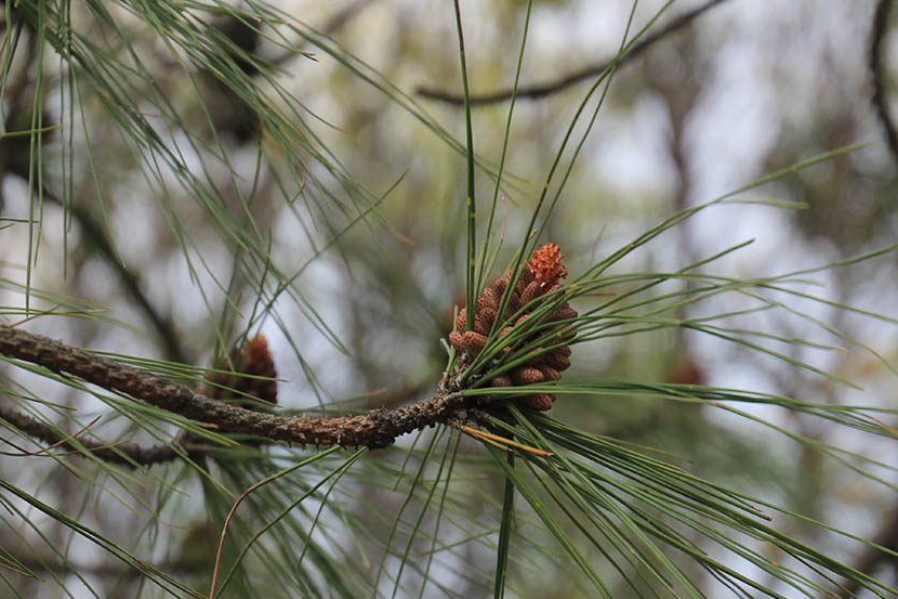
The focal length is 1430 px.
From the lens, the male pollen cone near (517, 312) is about 338 millimeters away.
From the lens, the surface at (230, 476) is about 445 millimeters away.
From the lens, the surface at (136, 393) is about 334 millimeters away.
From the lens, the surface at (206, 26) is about 373 millimeters away.
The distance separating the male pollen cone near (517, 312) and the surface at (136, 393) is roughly 91 millimeters.
